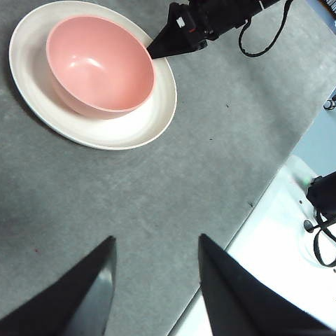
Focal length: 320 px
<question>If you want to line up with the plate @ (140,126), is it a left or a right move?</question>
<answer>The side of the gripper that the plate @ (140,126) is on is the left.</answer>
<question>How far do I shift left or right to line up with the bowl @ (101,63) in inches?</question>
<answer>The TCP must translate sideways to align with the bowl @ (101,63), by 3.0 inches left.</answer>
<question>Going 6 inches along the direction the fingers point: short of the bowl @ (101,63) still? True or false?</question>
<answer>true</answer>
